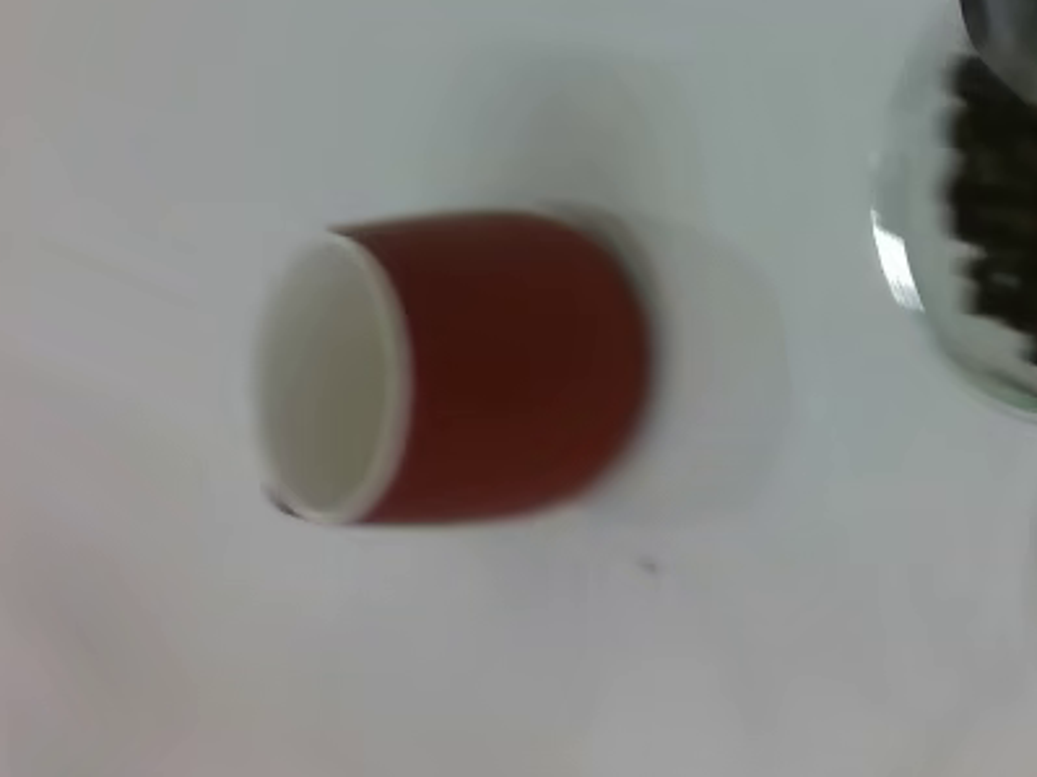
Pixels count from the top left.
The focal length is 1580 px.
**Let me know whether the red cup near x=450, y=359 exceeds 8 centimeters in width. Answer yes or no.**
yes

